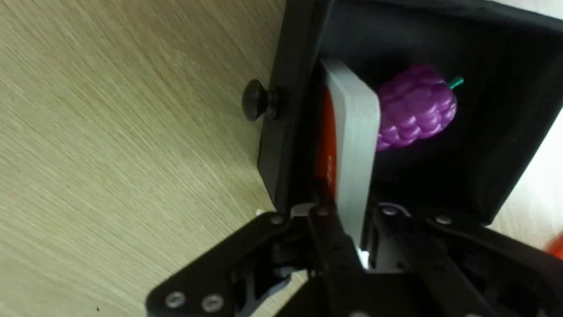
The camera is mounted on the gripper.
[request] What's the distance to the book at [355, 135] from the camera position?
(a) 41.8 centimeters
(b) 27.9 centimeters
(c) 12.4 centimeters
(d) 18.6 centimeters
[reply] c
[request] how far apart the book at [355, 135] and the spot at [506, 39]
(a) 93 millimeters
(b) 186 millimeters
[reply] b
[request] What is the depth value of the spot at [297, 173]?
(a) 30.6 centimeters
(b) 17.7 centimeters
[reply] b
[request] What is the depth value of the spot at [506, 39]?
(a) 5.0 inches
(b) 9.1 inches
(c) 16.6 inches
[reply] b
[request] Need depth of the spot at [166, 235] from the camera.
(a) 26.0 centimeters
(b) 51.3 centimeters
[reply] a
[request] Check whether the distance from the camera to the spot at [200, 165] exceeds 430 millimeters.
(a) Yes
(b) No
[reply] b
